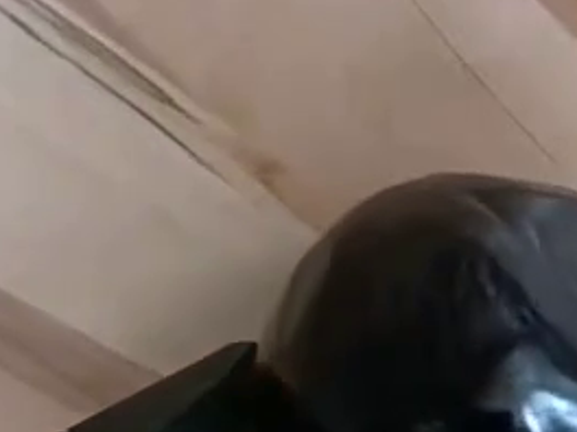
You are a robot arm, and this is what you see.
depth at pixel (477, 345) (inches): 2.9
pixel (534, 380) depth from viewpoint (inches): 2.8
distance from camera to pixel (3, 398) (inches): 5.3
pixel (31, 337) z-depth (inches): 5.1
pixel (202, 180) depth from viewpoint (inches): 4.6
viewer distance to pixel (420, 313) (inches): 3.0
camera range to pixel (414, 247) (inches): 3.2
